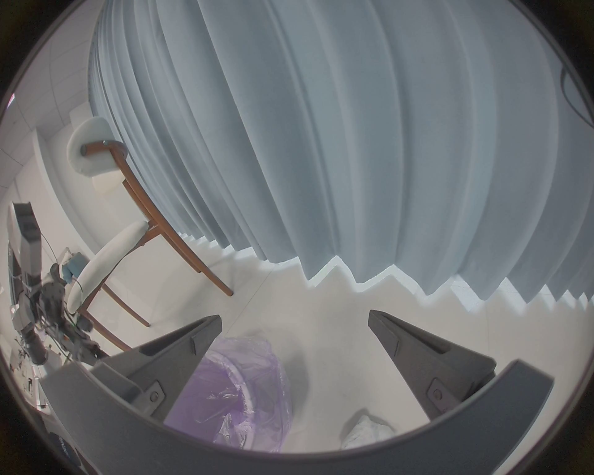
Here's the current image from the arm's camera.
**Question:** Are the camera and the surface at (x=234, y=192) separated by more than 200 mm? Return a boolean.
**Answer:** True

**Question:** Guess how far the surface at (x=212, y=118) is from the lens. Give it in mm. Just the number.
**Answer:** 342

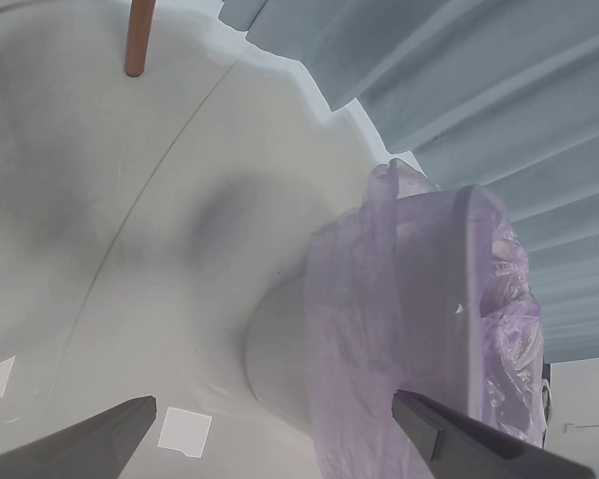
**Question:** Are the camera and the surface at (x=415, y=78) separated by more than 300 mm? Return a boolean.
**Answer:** True

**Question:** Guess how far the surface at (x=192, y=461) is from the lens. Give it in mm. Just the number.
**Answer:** 194

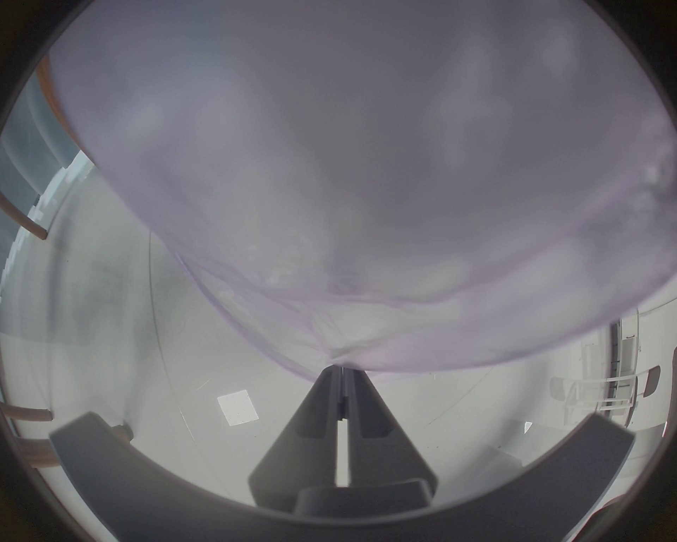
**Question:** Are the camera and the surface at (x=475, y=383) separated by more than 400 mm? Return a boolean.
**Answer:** False

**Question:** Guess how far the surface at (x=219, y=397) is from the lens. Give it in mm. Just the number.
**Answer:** 149

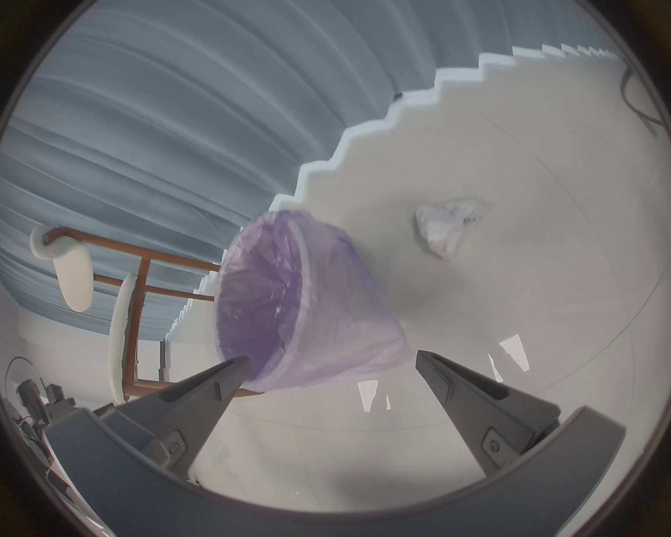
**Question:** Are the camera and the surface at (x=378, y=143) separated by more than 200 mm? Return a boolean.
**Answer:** True

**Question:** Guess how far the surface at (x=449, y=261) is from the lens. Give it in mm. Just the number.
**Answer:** 296

